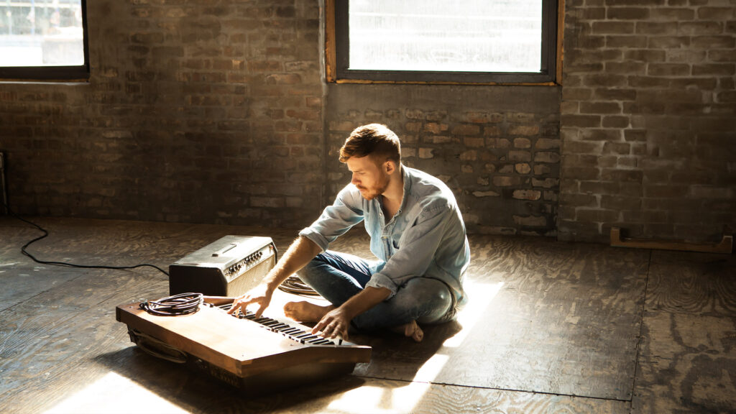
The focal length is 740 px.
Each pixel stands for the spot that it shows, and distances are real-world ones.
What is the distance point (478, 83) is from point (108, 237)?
2789 millimetres

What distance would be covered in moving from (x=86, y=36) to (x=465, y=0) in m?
2.86

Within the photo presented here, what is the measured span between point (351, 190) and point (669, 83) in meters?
2.56

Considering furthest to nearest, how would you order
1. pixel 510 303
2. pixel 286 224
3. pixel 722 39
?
pixel 286 224 → pixel 722 39 → pixel 510 303

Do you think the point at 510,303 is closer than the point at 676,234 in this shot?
Yes

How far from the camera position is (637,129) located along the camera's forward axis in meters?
4.80

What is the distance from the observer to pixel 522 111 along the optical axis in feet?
16.7

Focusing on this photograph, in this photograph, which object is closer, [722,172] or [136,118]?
[722,172]

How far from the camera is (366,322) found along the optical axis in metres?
3.11

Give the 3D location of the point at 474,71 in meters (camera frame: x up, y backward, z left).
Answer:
(0.94, -5.14, -0.74)

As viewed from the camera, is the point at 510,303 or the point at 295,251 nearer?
the point at 295,251

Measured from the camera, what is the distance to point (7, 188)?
5926mm

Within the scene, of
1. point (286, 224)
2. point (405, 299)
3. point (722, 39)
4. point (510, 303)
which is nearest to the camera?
point (405, 299)

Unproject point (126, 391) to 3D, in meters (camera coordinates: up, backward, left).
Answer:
(-0.66, -2.64, 0.86)

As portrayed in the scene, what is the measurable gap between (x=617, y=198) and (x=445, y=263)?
2.20 metres

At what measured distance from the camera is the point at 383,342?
3104 millimetres

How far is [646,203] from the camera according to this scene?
15.9 feet

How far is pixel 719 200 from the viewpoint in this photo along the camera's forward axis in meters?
4.72

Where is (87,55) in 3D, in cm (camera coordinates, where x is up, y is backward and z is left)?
(116, -568, 214)

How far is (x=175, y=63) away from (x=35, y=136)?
4.40ft

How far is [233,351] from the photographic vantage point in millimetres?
2518

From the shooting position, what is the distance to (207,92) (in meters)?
5.46

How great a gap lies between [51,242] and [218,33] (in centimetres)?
187
